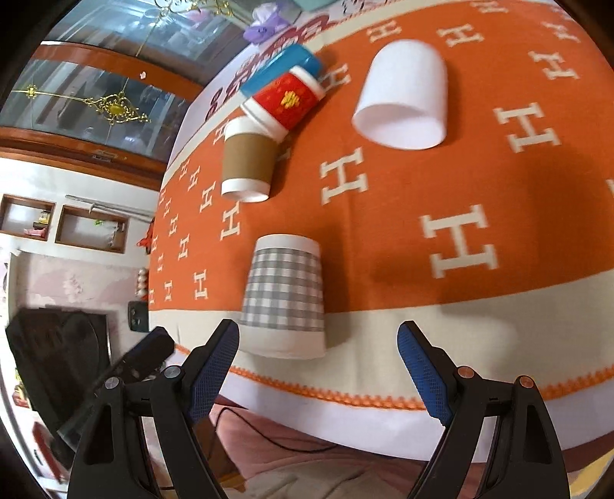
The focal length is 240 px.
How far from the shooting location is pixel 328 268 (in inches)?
7.91

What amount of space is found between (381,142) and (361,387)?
7.90 inches

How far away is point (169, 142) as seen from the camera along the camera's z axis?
4.187ft

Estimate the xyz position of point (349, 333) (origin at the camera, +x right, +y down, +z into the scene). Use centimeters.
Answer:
(2.6, 5.6, 18.1)

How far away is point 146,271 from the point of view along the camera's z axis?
127.6cm

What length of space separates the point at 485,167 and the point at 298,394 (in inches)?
9.97

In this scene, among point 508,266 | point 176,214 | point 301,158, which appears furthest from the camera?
point 176,214

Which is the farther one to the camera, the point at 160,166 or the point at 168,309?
the point at 160,166

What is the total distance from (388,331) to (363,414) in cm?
7.6

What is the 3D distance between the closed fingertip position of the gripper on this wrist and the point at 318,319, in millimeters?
36

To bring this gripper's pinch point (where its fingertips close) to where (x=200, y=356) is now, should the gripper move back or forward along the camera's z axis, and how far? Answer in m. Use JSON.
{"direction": "back", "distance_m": 0.047}

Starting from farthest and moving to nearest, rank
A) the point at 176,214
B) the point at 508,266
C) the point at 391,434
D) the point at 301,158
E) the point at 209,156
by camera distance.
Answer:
the point at 176,214, the point at 209,156, the point at 301,158, the point at 391,434, the point at 508,266

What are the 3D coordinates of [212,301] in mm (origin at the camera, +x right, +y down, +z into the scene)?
(-150, 54, 312)

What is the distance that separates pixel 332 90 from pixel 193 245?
329 millimetres

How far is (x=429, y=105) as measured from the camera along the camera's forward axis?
0.369ft

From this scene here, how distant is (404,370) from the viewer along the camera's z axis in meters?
0.15

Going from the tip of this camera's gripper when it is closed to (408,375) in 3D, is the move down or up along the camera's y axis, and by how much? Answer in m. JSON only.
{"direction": "down", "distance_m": 0.044}

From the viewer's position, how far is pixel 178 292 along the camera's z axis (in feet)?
1.32

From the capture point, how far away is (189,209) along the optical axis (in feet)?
1.36

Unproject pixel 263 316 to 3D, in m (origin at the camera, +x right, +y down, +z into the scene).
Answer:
(-0.036, 0.035, 0.153)

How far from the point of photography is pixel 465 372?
7.1 cm

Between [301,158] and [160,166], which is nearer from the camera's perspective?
[301,158]

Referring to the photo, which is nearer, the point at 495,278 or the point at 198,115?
the point at 495,278

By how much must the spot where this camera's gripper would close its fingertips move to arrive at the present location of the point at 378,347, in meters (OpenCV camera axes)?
(0.045, 0.026, 0.035)

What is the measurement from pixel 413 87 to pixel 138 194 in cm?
179.1

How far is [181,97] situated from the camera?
0.63 meters

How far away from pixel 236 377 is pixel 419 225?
271mm
